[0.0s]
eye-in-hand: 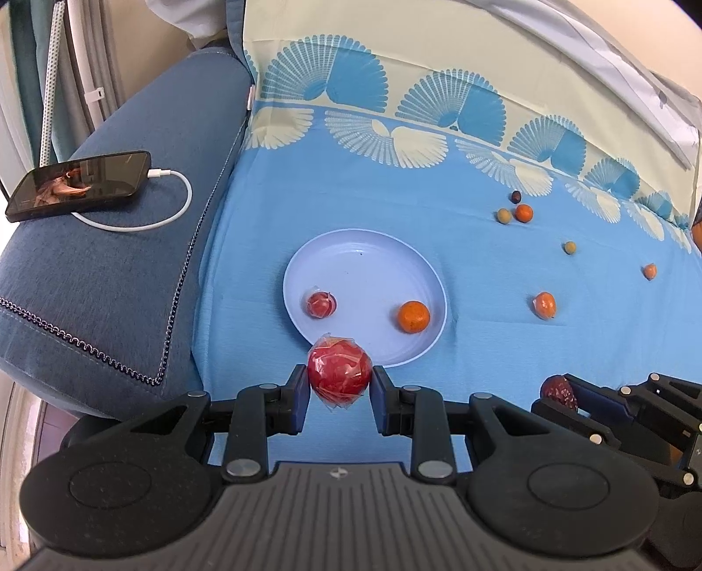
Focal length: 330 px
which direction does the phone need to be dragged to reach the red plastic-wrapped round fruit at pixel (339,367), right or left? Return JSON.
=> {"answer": "right"}
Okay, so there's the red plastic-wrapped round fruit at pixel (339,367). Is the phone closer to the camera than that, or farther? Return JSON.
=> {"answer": "farther"}
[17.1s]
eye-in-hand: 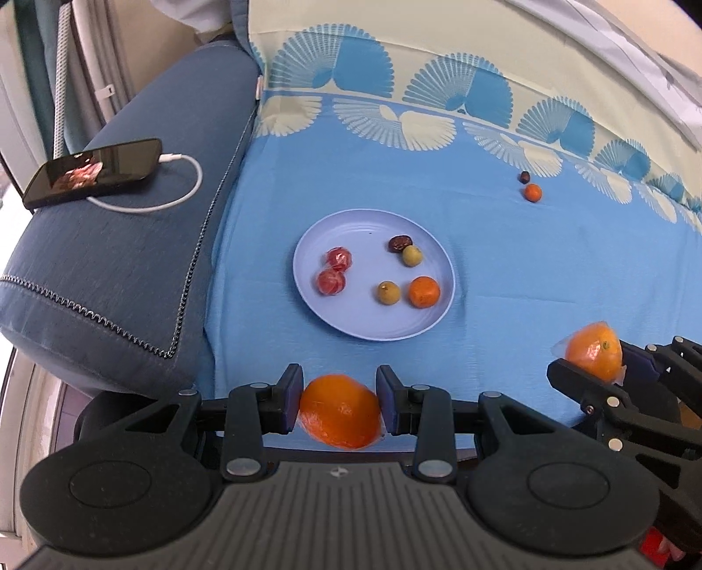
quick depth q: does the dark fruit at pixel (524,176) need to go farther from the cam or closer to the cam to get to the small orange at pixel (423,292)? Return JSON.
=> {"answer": "closer"}
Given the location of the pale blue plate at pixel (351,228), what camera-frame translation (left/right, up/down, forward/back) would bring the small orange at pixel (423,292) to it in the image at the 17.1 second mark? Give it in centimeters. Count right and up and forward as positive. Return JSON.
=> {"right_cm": -8.1, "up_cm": 8.7, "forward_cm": 6.8}
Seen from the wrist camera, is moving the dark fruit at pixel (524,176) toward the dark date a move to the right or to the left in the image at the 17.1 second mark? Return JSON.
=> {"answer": "left"}
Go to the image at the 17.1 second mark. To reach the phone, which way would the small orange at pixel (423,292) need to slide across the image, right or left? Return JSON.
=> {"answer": "left"}
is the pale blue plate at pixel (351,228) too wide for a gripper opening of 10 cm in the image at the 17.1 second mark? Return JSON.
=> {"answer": true}
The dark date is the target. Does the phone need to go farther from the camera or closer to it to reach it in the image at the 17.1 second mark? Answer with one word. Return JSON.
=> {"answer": "farther"}
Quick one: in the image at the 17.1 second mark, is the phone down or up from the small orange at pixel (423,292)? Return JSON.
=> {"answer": "up"}
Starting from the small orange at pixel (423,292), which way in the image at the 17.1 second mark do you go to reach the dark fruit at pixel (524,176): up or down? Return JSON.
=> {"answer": "up"}
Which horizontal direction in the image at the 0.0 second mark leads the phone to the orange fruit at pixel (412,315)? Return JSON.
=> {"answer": "right"}
